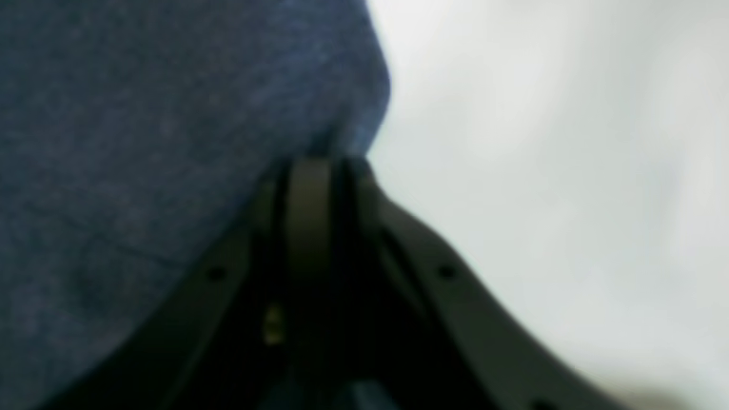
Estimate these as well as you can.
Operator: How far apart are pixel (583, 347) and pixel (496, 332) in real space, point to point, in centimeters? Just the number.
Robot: 4
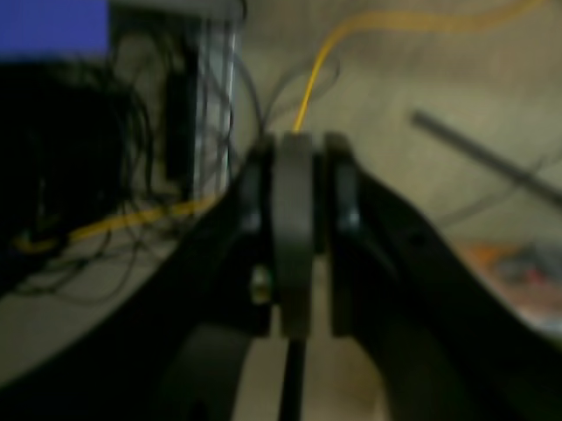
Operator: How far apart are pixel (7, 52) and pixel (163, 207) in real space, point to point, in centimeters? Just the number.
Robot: 70
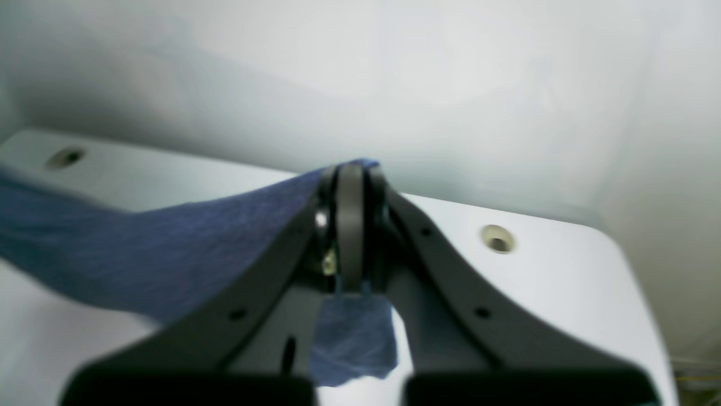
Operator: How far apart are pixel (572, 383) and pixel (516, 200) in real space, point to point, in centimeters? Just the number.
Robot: 71
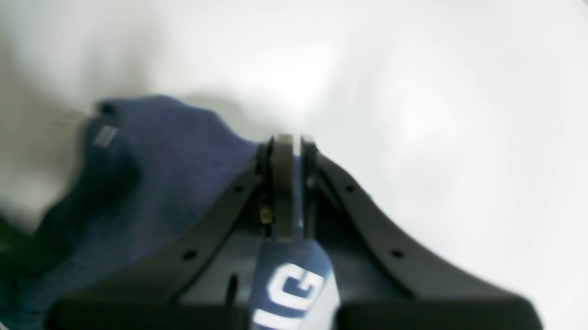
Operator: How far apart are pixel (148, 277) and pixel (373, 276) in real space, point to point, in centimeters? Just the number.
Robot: 5
